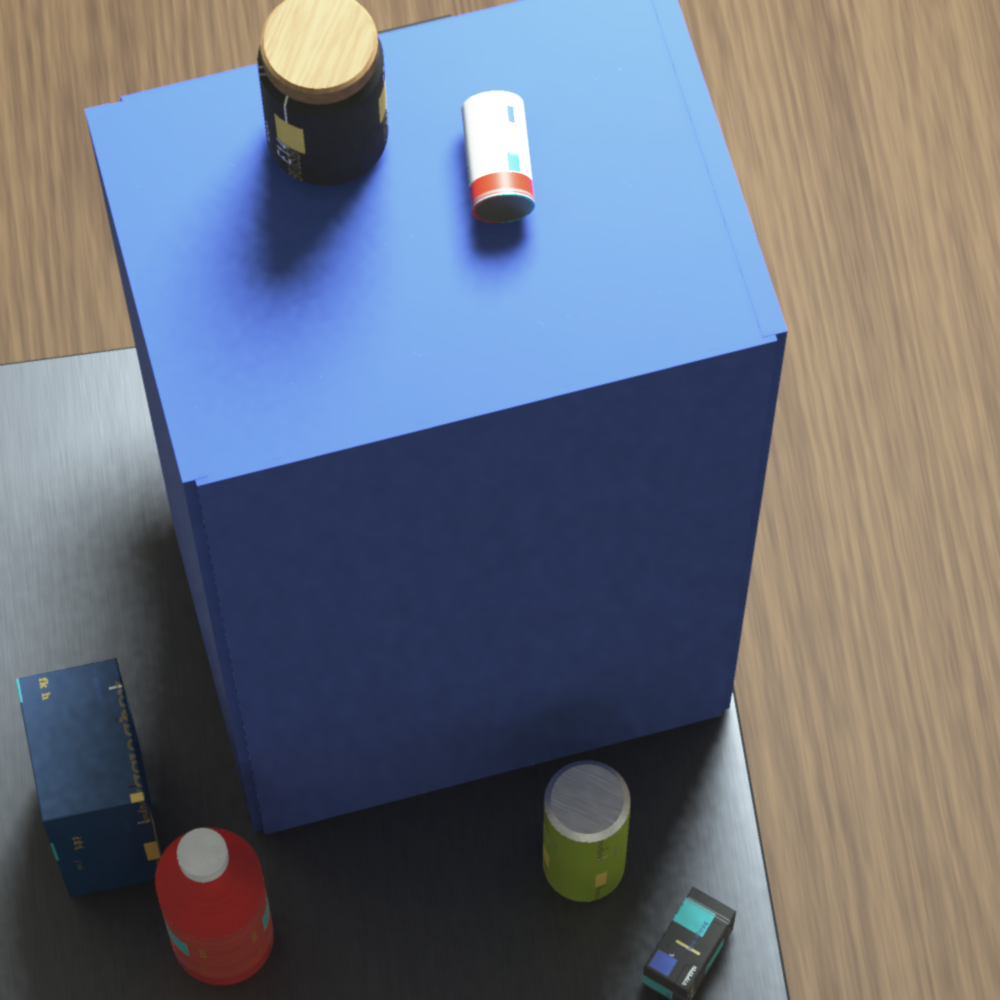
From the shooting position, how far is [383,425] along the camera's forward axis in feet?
6.543

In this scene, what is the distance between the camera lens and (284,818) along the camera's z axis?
2500 mm

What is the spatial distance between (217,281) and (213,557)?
15.2cm

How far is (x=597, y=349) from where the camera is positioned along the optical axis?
2.010 m

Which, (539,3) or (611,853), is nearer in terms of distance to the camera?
(539,3)

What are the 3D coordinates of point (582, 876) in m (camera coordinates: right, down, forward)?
(0.052, 0.237, 2.446)

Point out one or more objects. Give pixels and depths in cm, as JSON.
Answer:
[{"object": "box", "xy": [689, 946], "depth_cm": 244.6}, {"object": "can", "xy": [585, 830], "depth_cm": 238.0}]

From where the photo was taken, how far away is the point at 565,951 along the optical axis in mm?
2489

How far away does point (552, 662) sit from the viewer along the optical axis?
2368mm

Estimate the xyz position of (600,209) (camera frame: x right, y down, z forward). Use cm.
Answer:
(5.3, -15.3, 204.2)

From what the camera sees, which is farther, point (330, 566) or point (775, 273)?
point (775, 273)

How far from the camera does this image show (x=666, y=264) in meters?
2.029

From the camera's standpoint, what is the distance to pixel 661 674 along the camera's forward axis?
2443 mm

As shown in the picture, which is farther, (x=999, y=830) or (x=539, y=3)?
(x=999, y=830)

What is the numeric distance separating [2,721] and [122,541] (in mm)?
147

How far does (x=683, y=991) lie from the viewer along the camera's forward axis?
96.07 inches

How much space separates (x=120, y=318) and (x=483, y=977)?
3.343 ft

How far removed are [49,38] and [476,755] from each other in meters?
1.174
